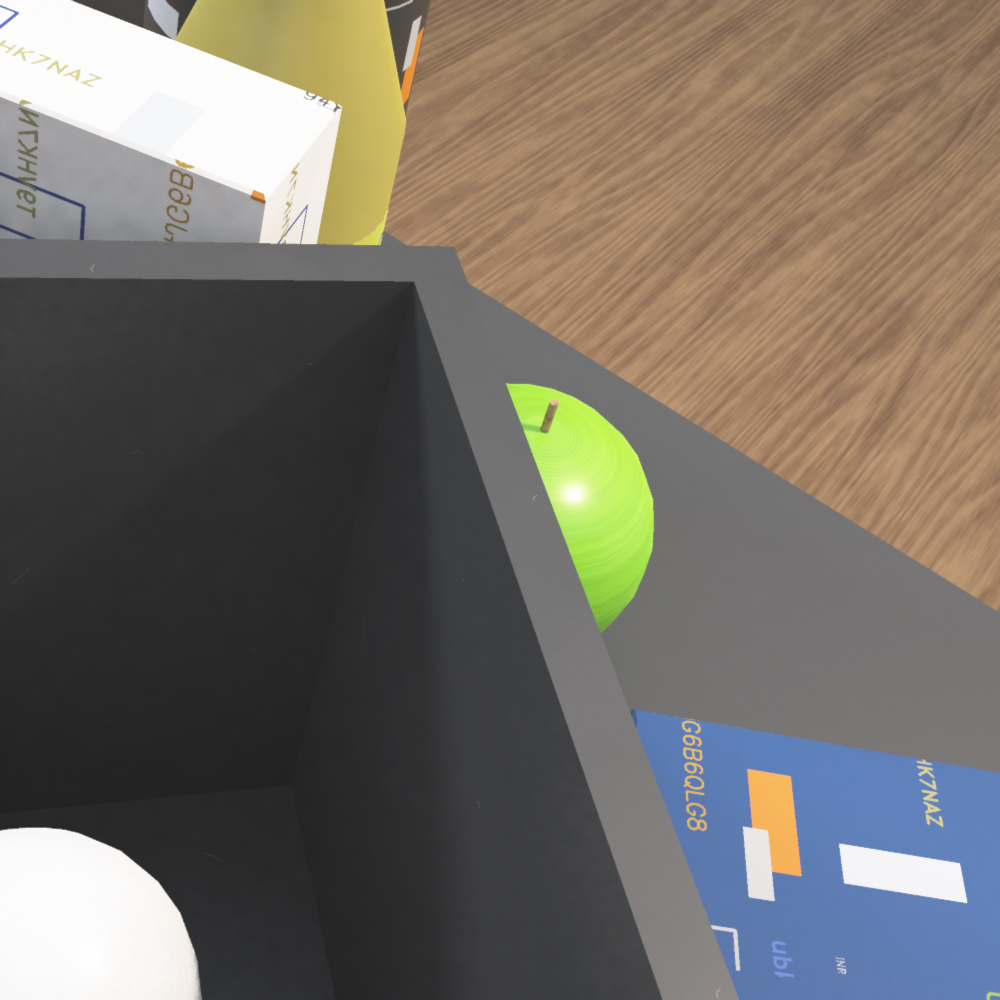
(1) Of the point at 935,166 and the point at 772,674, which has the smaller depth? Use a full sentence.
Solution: Between the point at 935,166 and the point at 772,674, the one more in the foreground is the point at 772,674.
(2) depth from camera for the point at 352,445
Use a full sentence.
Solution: From the viewpoint of this photo, the point at 352,445 is 33cm away.
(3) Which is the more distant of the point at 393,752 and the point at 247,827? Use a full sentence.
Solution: Of the point at 393,752 and the point at 247,827, the camera is farther from the point at 247,827.
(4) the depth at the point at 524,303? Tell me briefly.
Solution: The point at 524,303 appears at a camera distance of 213cm.
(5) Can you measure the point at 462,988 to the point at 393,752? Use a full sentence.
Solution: Between the point at 462,988 and the point at 393,752, the distance is 5cm.
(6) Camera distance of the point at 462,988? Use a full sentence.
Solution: Seen from the camera, the point at 462,988 lies at a depth of 29cm.
